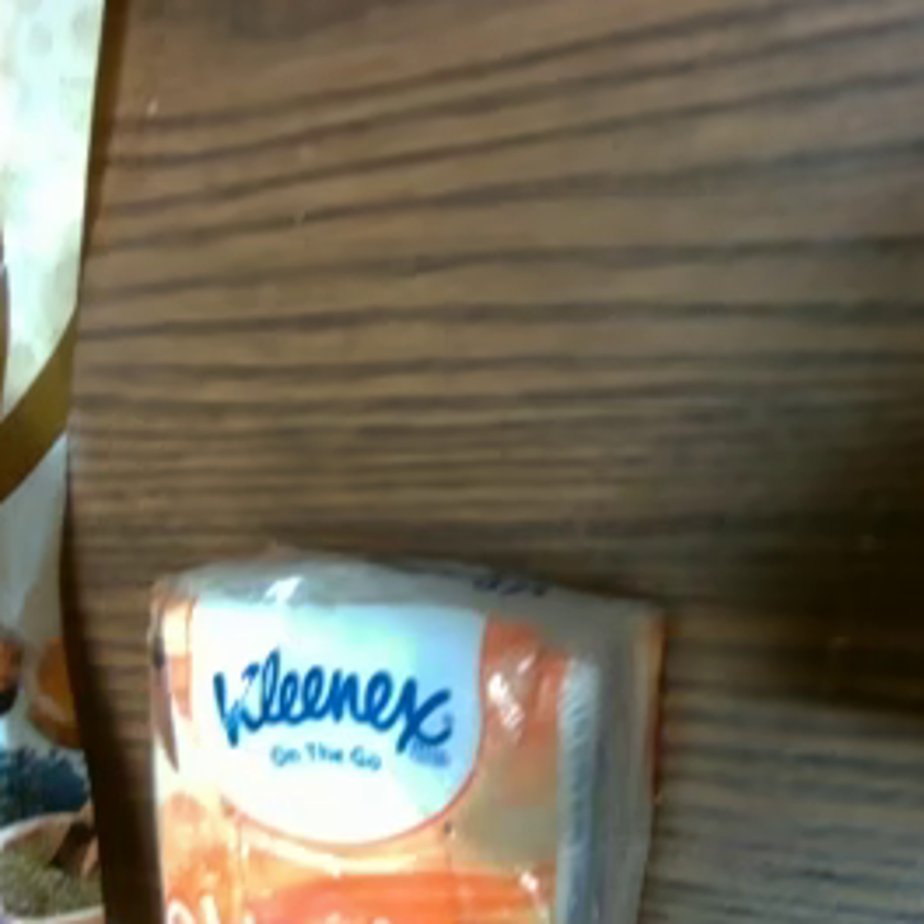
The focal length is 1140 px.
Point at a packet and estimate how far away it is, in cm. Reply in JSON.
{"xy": [404, 712], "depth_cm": 11.1}
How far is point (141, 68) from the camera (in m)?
0.141
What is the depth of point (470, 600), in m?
0.116
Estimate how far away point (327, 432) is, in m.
0.140
